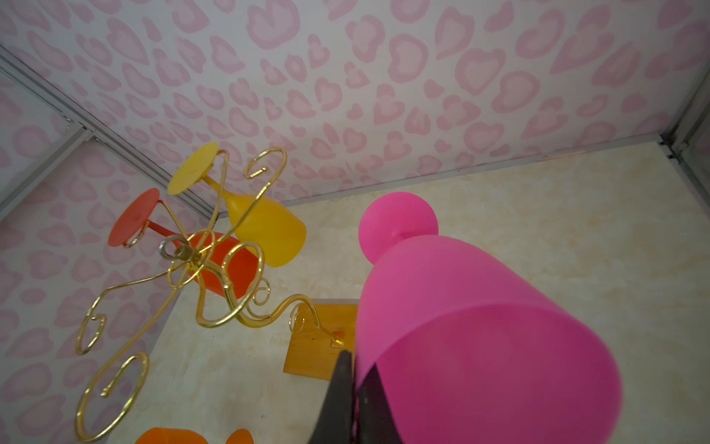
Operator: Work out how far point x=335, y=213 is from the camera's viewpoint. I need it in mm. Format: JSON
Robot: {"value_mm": 647}
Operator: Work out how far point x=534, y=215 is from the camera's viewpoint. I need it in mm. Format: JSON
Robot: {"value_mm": 435}
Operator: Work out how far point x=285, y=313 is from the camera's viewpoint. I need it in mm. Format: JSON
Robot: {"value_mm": 550}
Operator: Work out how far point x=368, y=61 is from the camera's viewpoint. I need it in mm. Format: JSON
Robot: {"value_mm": 432}
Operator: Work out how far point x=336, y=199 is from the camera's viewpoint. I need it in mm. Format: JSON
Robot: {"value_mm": 672}
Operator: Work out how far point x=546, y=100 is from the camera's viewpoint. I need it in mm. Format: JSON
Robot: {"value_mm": 428}
